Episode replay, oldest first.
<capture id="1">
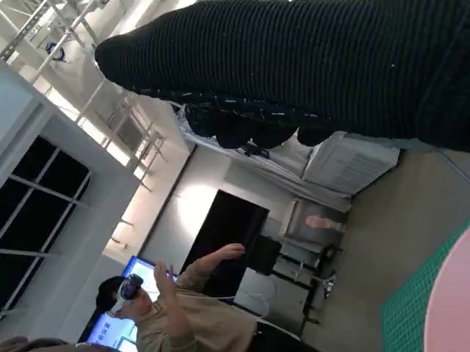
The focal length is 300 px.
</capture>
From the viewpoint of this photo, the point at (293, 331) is 3.59 meters away.
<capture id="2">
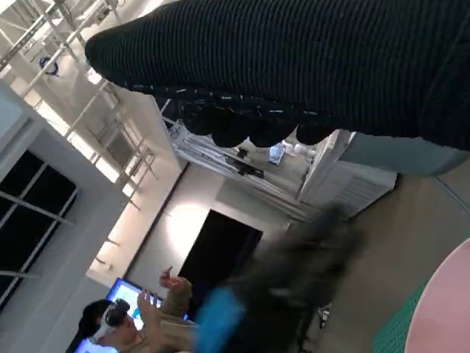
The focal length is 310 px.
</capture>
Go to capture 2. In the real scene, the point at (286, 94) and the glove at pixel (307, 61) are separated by 0.01 meters, point to point.
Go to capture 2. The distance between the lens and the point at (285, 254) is 0.17 meters.
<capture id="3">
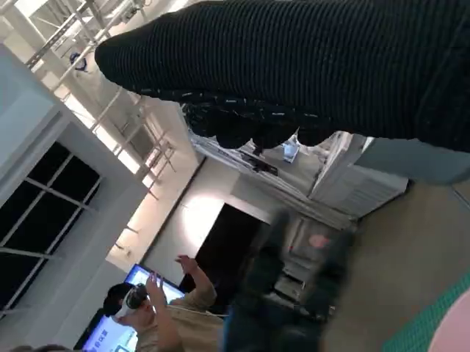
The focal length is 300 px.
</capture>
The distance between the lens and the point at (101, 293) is 3.60 meters.
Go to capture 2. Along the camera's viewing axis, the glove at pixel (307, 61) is 0.07 meters out.
